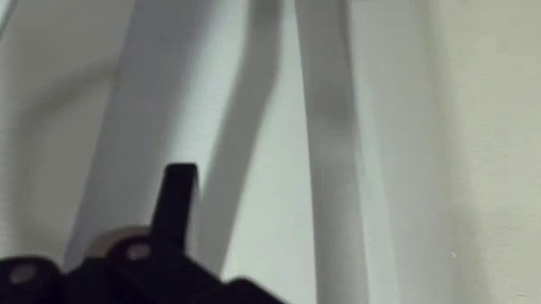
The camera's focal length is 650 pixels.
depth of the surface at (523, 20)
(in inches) 46.4
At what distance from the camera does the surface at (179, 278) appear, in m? 0.109
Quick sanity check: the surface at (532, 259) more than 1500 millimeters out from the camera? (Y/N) N
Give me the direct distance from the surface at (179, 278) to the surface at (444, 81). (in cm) 111.3
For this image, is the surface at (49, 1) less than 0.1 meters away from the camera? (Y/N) N
